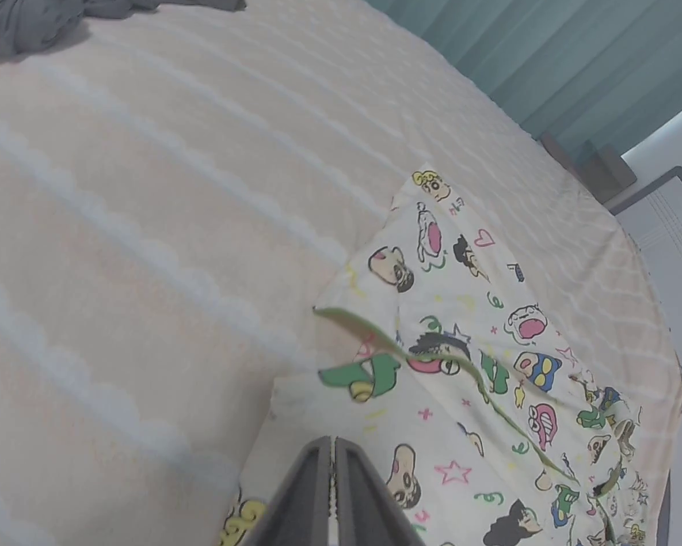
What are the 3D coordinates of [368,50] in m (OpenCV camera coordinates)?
(0.057, -0.440, 0.514)

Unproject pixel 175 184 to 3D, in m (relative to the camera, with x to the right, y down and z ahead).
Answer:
(-0.108, -0.059, 0.177)

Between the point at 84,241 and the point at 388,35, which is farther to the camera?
the point at 388,35

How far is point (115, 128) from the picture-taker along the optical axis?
0.564 ft

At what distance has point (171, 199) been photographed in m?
0.171

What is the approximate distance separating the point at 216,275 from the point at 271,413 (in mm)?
82

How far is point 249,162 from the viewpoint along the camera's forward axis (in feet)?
0.714

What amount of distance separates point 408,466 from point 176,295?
160 mm

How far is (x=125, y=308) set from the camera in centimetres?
13.0

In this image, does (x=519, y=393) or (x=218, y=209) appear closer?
(x=218, y=209)

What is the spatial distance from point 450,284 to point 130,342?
0.241 metres

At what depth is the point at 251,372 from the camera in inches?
5.84

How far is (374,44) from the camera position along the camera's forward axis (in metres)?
0.563

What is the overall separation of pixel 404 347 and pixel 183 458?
0.142 metres

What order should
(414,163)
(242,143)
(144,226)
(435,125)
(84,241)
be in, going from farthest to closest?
(435,125)
(414,163)
(242,143)
(144,226)
(84,241)

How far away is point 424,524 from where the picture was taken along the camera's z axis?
0.463 feet

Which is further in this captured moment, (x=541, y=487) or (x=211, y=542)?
(x=541, y=487)

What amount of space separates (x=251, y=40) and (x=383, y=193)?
28.0cm

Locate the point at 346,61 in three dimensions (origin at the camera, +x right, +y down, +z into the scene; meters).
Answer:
(0.011, -0.339, 0.423)

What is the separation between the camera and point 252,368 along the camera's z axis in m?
0.150

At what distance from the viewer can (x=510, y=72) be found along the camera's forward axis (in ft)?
3.520

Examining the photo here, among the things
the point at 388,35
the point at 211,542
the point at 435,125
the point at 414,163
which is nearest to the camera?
the point at 211,542

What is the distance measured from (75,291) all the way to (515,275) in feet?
1.224
